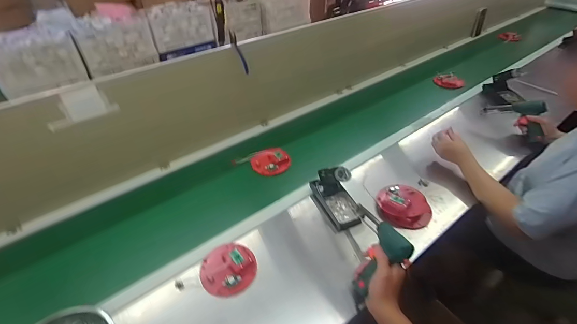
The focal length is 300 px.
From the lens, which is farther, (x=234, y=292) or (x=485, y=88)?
(x=485, y=88)

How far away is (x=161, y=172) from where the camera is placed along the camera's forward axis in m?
0.918

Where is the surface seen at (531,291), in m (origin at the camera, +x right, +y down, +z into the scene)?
(0.814, 0.434, 1.007)

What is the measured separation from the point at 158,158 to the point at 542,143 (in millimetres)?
1373

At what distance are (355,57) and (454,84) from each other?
53.0cm

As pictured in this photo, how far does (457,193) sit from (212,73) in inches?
39.12

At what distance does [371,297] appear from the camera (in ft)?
1.910

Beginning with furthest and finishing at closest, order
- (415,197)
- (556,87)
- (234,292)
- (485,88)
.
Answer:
(485,88), (556,87), (415,197), (234,292)

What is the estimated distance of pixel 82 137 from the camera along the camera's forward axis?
1.031 metres

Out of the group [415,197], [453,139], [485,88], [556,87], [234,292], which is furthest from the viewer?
[485,88]

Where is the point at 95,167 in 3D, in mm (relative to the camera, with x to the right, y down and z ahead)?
(-692, 19, 1077)

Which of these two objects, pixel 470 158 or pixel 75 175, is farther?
pixel 75 175

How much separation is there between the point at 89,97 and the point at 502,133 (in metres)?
1.277

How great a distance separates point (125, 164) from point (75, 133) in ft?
0.666

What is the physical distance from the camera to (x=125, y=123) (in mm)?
1142

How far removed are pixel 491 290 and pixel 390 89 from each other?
3.254ft

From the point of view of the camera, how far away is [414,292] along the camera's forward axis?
1.150 meters

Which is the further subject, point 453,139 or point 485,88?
point 485,88

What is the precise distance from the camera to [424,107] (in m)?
1.462

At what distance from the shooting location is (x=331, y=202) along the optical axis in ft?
2.583

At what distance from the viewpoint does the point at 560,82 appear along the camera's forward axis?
937 mm

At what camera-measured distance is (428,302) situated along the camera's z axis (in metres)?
1.118

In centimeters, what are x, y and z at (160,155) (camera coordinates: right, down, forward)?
(-52.9, -2.9, 124.6)
